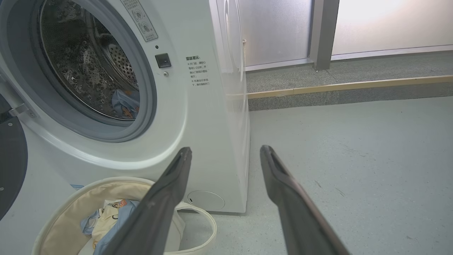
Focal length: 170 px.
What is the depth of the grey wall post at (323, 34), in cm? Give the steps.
True size ≈ 13.6 cm
Edge pixels: (311, 33), (334, 35)
Size in the image = √((334 − 311)² + (35 − 33)²) = 23 px
Depth = focal length × true size ÷ size in the image = 170 × 13.6 ÷ 23 = 100.5 cm
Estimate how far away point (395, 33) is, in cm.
101.3
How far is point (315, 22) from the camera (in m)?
1.042
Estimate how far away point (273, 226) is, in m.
0.506
